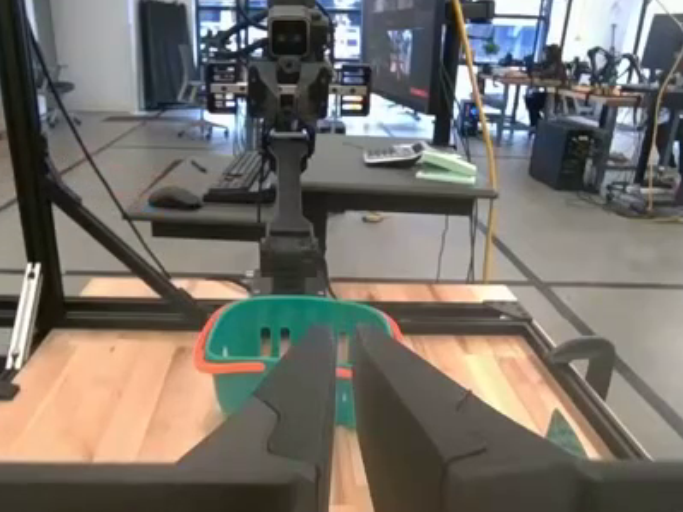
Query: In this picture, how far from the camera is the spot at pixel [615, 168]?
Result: 4.67m
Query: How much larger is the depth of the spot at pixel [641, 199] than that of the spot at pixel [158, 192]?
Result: 3.06m
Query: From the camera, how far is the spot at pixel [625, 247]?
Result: 3.60m
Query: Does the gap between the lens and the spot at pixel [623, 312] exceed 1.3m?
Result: Yes
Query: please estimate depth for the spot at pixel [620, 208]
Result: 4.27m
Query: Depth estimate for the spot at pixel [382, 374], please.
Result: 0.09m
